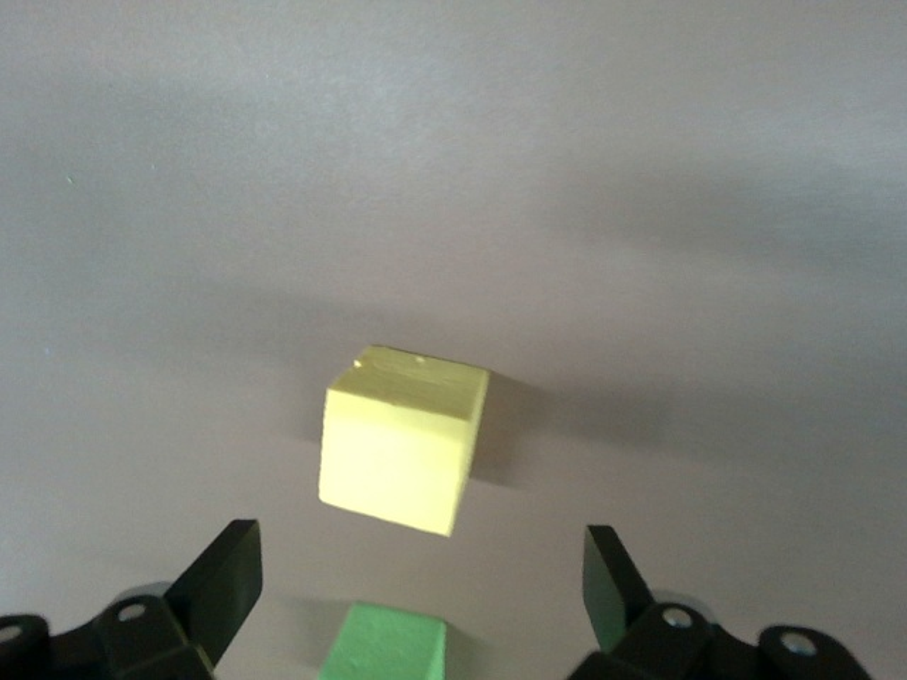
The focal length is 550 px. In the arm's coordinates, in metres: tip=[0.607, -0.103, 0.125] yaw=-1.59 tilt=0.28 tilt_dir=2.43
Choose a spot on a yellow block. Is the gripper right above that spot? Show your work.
Yellow block: pixel (404, 441)
Going straight down, the gripper lands at: (463, 444)
Gap right in the image ≈ -0.025 m
Gap up in the image ≈ 0.001 m
Image right, in the arm's axes = (cos(yaw), sin(yaw)) = (cos(-1.59), sin(-1.59)) = (-0.019, -1.000)
Image up, in the arm's axes = (-sin(yaw), cos(yaw)) = (1.000, -0.019)
Move = gap right * image right + gap up * image up = -0.025 * (-0.019, -1.000) + 0.001 * (1.000, -0.019) = (0.001, 0.025) m
Target = tip + move = (0.607, -0.103) + (0.001, 0.025) = (0.608, -0.078) m
Distance to move = sqrt(0.001^2 + 0.025^2) = 0.025 m
Lined up (within 0.02 m)? 0.025 >= 0.02, so no
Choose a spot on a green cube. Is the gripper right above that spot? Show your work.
Green cube: pixel (384, 645)
Going straight down, the gripper lands at: (463, 444)
Gap right in the image ≈ -0.056 m
Gap up in the image ≈ -0.154 m
Image right, in the arm's axes = (cos(yaw), sin(yaw)) = (cos(-1.59), sin(-1.59)) = (-0.019, -1.000)
Image up, in the arm's axes = (-sin(yaw), cos(yaw)) = (1.000, -0.019)
Move = gap right * image right + gap up * image up = -0.056 * (-0.019, -1.000) + (-0.154) * (1.000, -0.019) = (-0.153, 0.059) m
Target = tip + move = (0.607, -0.103) + (-0.153, 0.059) = (0.454, -0.044) m
Distance to move = sqrt((-0.153)^2 + 0.059^2) = 0.164 m
Lined up (within 0.02 m)? 0.164 >= 0.02, so no
